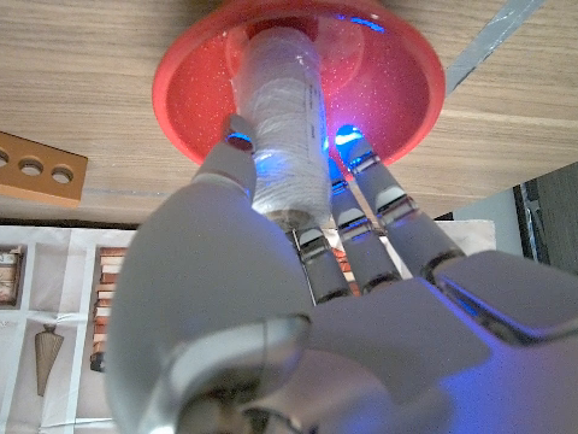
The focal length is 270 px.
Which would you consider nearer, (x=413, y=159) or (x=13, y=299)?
(x=413, y=159)

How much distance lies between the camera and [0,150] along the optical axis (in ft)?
0.843

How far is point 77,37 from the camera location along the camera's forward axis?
0.166 meters

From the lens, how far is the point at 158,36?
16.7 centimetres

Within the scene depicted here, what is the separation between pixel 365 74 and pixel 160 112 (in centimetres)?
13.5

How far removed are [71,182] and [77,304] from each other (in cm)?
41.0

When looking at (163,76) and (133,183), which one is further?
(133,183)

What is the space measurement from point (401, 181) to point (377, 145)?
7.50 inches

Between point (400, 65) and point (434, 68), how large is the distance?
38 mm

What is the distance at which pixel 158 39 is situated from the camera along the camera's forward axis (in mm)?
168

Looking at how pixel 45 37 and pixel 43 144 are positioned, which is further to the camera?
pixel 43 144

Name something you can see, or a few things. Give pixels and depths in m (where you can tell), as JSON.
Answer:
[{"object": "string", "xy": [284, 133]}, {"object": "red bowl", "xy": [375, 84], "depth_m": 0.189}]

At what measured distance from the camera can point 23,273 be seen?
0.571m

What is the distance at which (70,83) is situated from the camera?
0.201m

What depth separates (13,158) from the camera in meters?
0.262

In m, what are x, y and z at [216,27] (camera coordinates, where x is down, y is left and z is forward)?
(-0.069, 0.029, 0.107)

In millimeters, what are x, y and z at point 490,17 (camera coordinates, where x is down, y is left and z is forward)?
(-101, -110, 162)

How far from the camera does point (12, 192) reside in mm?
271
